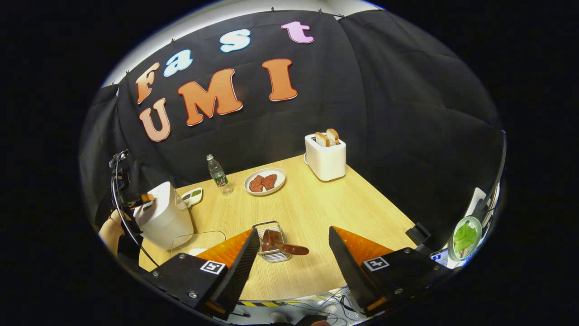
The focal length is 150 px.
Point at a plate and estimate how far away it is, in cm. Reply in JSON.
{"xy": [268, 171], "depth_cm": 71.9}
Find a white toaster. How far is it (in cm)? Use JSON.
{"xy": [324, 159], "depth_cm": 51.2}
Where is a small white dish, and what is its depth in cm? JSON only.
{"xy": [192, 199], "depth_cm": 61.2}
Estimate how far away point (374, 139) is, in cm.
85.1
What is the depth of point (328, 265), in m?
0.249
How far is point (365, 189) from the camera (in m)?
0.464
